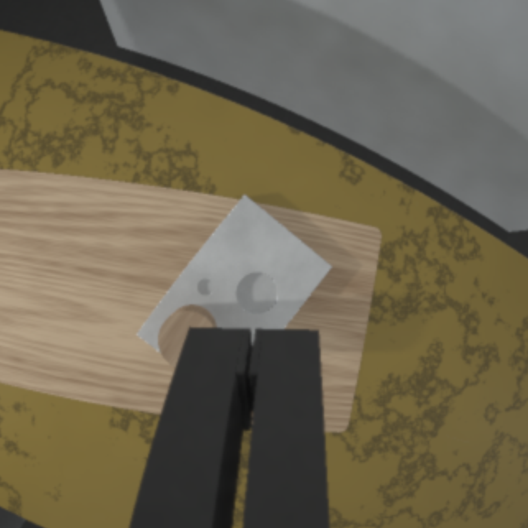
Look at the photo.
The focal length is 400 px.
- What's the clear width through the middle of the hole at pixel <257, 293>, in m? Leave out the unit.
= 0.038
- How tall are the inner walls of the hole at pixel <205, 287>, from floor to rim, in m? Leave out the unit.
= 0.004
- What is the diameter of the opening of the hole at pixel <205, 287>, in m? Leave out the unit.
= 0.015
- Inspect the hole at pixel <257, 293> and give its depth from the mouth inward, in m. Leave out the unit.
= 0.007
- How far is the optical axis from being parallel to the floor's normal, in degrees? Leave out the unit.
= 7
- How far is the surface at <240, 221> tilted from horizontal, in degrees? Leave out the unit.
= 0
